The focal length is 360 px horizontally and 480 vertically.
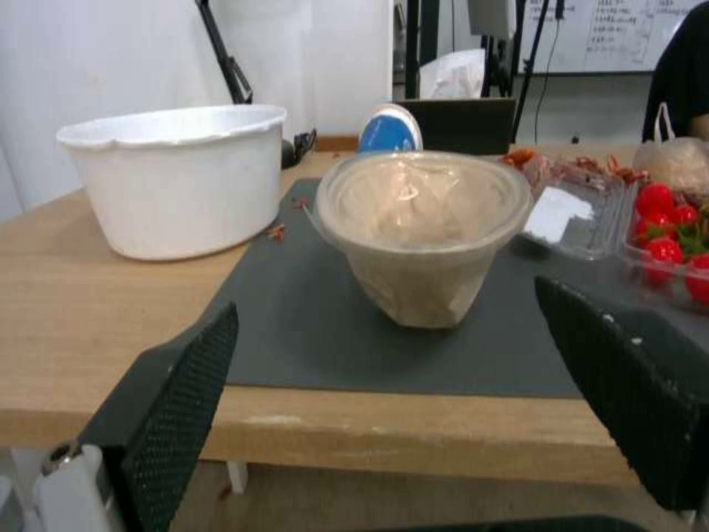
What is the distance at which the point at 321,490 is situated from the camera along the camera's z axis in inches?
40.46

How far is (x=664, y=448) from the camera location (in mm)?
71

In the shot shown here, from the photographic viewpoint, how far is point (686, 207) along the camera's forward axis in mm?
333

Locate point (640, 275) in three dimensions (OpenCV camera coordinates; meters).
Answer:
(0.232, 0.004, 0.288)

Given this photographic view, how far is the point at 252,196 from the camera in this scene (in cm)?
36.8

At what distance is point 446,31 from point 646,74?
51.40 inches

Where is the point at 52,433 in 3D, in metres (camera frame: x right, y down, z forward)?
(-0.176, 0.072, 0.210)

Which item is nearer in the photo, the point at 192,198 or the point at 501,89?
the point at 192,198

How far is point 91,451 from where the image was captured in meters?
0.063

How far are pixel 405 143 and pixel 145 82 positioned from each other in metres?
0.648

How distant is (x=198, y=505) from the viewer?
1.010m

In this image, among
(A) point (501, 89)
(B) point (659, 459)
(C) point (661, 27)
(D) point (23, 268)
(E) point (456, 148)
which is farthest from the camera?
(C) point (661, 27)

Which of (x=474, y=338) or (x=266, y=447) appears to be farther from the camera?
(x=474, y=338)

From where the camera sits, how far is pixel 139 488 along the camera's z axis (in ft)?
0.225

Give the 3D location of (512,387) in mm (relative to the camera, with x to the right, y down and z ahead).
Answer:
(91, 51, 207)

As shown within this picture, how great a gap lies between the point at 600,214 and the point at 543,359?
206 millimetres

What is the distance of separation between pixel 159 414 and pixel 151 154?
27.7cm

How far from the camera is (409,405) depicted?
0.657 feet

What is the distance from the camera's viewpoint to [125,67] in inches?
30.60

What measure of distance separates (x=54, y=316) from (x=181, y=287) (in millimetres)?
94

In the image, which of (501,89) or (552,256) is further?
(501,89)

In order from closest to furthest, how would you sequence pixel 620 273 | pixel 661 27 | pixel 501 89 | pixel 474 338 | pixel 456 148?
pixel 474 338 < pixel 620 273 < pixel 456 148 < pixel 501 89 < pixel 661 27

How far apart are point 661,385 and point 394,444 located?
134mm
